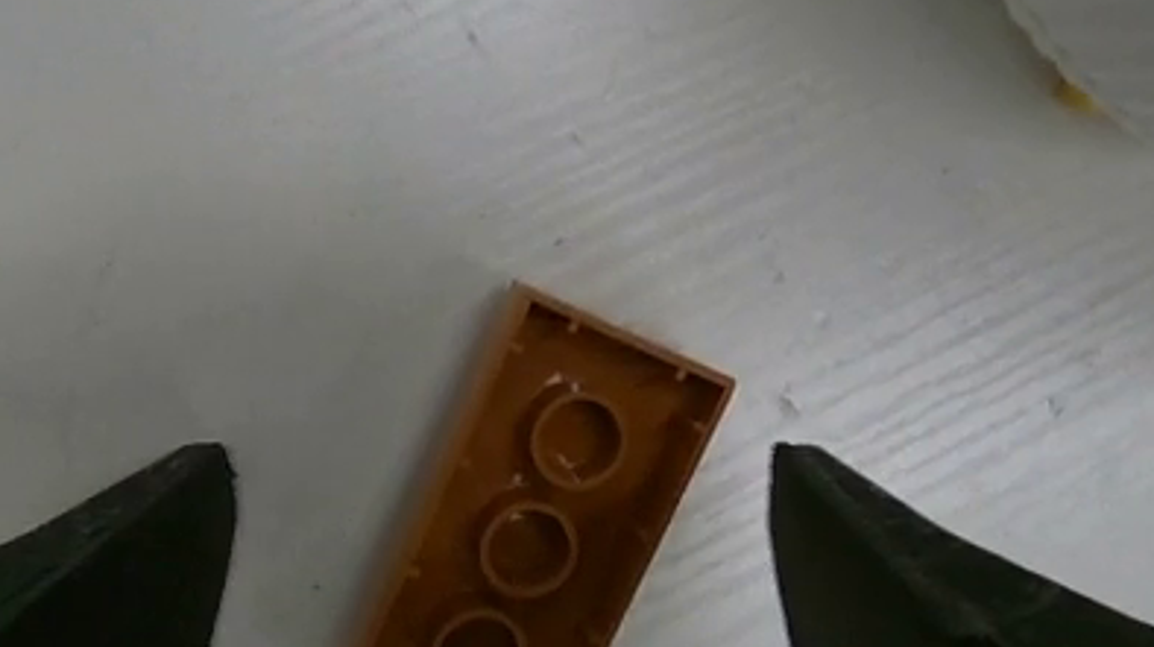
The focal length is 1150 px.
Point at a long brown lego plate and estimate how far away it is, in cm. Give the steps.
Location: (584, 423)
Edges: (419, 501), (629, 599)
Span in the image = sqrt((629 - 419)**2 + (599 - 501)**2) = 232 px
Real span ~ 3.4 cm
Depth = focal length * real span / span in the image = 1150 * 3.4 / 232 = 16.9 cm
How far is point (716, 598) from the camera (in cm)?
17.1
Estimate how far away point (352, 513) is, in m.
0.158
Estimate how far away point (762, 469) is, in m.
0.169
